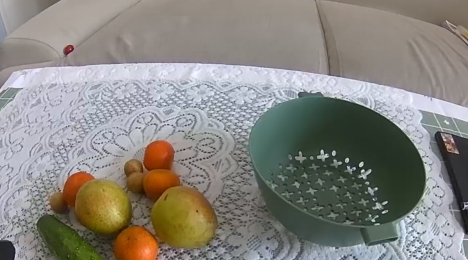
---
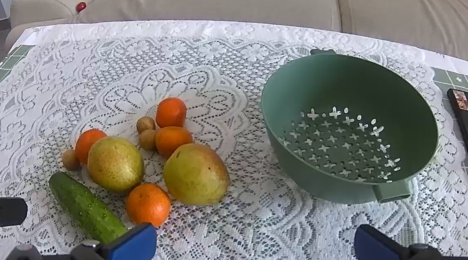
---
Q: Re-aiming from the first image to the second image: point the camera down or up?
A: Down
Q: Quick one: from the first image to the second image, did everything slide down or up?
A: Up
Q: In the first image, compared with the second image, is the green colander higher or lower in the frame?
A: Lower
